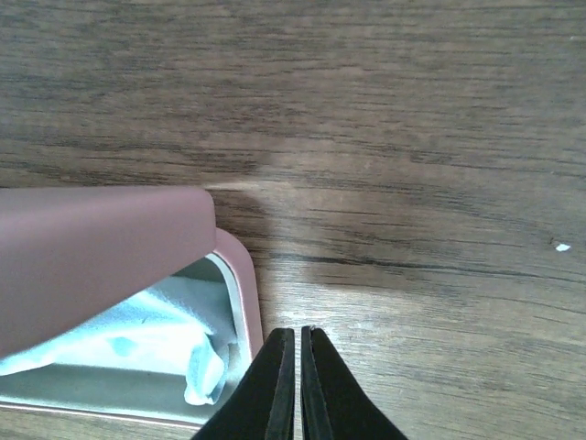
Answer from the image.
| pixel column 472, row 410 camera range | 0.116 m. |
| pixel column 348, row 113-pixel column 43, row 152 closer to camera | Pixel column 348, row 113. |
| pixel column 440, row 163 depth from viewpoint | 0.096 m. |
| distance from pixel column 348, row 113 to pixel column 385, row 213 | 0.030 m. |
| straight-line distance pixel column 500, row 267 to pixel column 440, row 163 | 0.035 m. |
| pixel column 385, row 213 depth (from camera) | 0.103 m. |
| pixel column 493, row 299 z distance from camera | 0.104 m. |
